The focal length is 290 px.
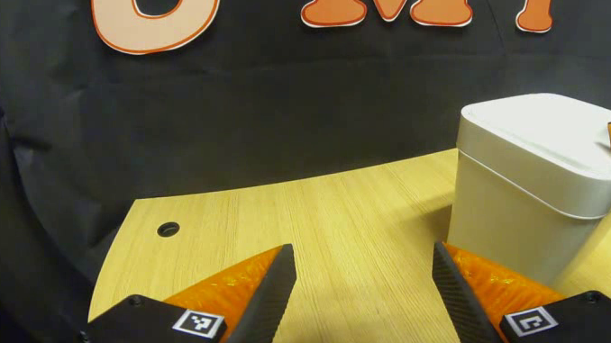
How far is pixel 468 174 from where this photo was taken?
300 millimetres

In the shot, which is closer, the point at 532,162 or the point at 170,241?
the point at 532,162

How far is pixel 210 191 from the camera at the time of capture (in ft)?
2.143

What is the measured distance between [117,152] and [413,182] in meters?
0.672

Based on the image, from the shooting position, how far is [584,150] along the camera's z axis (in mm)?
162

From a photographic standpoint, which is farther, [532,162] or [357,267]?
[357,267]

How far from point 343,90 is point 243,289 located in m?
0.496

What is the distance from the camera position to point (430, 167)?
675mm

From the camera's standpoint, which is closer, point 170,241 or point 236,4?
point 236,4

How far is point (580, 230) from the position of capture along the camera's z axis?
0.531 ft

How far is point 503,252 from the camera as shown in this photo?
0.893 ft

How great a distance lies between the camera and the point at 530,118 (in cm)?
23.8

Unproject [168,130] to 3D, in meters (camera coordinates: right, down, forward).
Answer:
(-0.278, -0.079, 0.528)

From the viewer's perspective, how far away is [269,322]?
10.6 centimetres

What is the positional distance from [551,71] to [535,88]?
0.306ft

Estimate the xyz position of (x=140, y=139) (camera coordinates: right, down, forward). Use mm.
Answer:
(-346, -57, 527)

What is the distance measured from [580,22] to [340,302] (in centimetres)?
108.7
